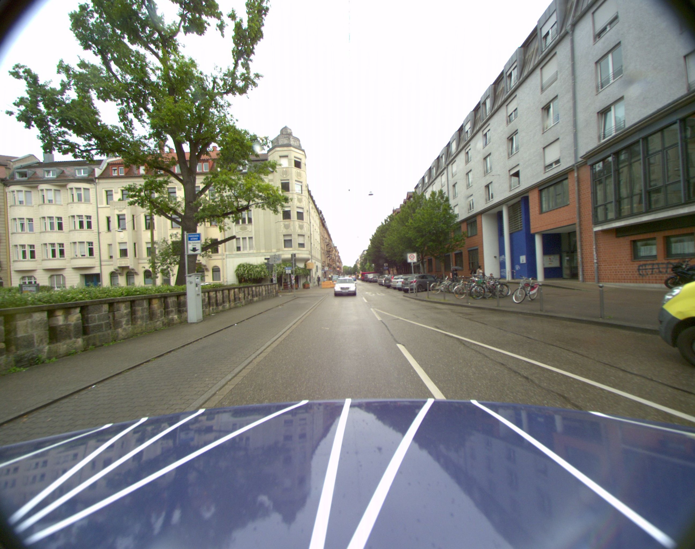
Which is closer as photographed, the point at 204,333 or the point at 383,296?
the point at 204,333

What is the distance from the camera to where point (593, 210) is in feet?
44.5

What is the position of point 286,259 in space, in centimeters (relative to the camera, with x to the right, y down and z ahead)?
(-815, -227, 3171)

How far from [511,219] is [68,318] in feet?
97.6

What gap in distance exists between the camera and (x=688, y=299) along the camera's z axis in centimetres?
365

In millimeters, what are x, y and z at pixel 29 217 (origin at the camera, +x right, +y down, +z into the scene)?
(-41841, -7820, 31976)

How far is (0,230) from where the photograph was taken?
3187 centimetres

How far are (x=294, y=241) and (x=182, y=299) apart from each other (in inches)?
926

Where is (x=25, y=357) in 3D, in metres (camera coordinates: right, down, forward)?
(-5.90, 1.47, 4.46)

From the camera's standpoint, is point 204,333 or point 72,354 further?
point 204,333

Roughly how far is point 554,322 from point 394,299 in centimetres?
999

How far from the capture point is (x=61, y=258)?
105ft

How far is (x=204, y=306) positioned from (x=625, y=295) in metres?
18.0

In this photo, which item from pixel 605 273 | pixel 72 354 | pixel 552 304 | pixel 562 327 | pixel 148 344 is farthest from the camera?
pixel 605 273

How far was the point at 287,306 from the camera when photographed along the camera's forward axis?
14199 millimetres

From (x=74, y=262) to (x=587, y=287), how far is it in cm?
5264

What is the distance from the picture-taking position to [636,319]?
23.0ft

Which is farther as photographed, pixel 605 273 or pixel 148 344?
pixel 605 273

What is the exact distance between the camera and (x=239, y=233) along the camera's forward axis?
3232cm

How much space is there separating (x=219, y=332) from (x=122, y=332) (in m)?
2.25

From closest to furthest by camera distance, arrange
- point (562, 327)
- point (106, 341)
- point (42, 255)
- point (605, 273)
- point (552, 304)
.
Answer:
point (106, 341) < point (562, 327) < point (552, 304) < point (605, 273) < point (42, 255)

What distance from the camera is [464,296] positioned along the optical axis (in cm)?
1272

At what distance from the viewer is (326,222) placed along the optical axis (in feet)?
226
